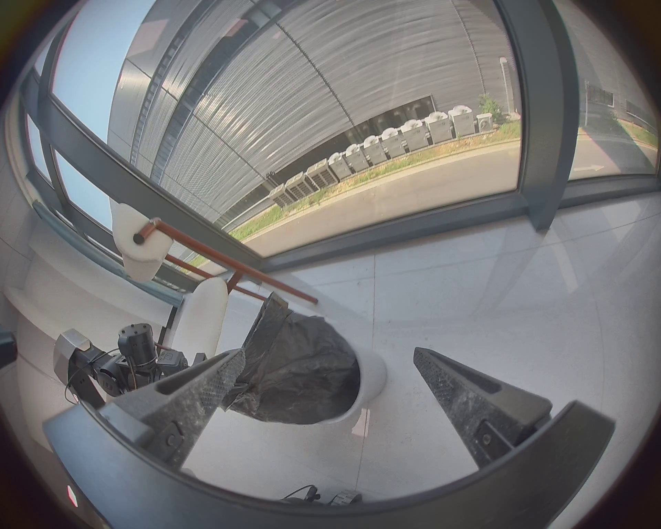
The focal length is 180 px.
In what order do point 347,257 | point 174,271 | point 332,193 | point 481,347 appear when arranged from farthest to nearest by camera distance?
point 174,271 > point 347,257 > point 332,193 > point 481,347

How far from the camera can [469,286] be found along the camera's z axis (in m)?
0.49

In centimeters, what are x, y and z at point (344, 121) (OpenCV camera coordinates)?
(4.2, -41.3, 42.9)

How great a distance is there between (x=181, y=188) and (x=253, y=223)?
1.363ft

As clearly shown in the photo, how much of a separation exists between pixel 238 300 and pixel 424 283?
1218mm

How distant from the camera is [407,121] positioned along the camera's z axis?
395mm

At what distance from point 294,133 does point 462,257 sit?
69.4 cm

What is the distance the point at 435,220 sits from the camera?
2.006ft

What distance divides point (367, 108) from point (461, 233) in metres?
0.54

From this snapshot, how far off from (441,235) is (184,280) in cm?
249.5

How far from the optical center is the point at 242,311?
1139 mm

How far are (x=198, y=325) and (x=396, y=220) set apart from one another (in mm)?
818

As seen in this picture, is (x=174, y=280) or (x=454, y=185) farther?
(x=174, y=280)

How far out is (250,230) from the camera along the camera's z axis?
0.94m

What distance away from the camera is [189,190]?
0.69 meters

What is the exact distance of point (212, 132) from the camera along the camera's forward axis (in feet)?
1.49

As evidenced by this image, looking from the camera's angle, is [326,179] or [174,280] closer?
[326,179]

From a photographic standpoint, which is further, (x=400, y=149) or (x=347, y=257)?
(x=347, y=257)

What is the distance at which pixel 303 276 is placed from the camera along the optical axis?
948 mm

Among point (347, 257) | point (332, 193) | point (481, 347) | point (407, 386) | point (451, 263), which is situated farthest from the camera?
point (347, 257)

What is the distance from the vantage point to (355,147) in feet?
1.64

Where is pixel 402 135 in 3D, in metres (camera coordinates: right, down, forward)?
(0.214, -0.384, 0.435)

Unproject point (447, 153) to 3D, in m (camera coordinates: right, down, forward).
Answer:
(0.370, -0.353, 0.444)
